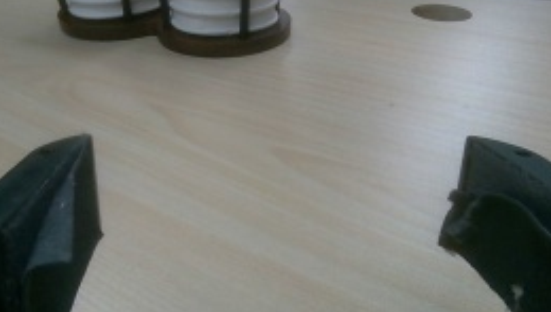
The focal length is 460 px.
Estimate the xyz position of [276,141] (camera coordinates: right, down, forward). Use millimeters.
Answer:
(0, -8, 237)

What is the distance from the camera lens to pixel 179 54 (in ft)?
1.076

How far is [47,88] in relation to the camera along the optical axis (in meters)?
0.284

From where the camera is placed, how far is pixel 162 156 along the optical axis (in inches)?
8.86

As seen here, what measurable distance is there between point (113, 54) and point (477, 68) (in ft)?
0.826

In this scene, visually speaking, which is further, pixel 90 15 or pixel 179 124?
pixel 90 15

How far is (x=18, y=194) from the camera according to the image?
0.069m

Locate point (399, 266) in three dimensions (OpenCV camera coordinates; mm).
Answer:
(44, 39, 172)

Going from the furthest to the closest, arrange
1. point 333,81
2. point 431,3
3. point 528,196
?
point 431,3 → point 333,81 → point 528,196

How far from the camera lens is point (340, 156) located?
227 millimetres

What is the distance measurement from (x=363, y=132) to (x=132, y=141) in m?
0.120

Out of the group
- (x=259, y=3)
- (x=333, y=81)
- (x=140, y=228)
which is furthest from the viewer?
(x=259, y=3)

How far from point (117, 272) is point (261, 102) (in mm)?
136

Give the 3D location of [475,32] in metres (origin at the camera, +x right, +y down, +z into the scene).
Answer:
(0.152, -0.095, 0.362)

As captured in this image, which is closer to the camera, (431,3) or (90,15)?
(90,15)

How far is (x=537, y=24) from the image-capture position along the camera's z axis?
0.376 metres

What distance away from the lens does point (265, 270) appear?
169mm

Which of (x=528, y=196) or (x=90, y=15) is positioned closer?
(x=528, y=196)

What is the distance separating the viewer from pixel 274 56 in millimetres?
325

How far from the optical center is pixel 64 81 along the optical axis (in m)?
0.292

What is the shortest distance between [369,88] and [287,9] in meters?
0.162

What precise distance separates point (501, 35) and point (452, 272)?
0.825ft

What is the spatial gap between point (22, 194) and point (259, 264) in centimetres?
11.3
